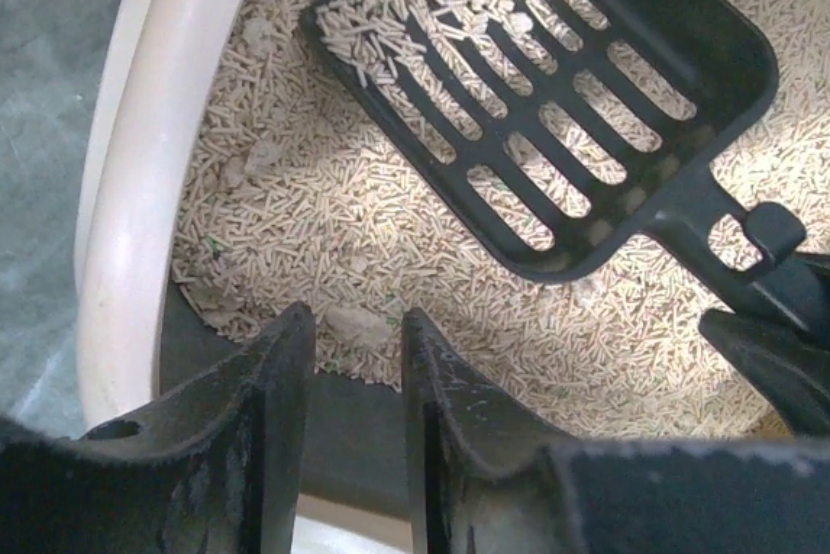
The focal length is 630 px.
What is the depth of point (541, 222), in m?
0.201
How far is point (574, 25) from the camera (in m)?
0.206
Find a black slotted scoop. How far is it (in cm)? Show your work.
Position in the image: (706, 48)
Opposite edges: (474, 233), (731, 5)
Size in pixels = √((731 - 474)² + (233 - 5)²) = 344 px
Actual size ≈ 10.0 cm
Depth = focal length · actual size / size in pixels = 630 · 10.0 / 344 = 18.3 cm
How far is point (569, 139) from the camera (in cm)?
20.7
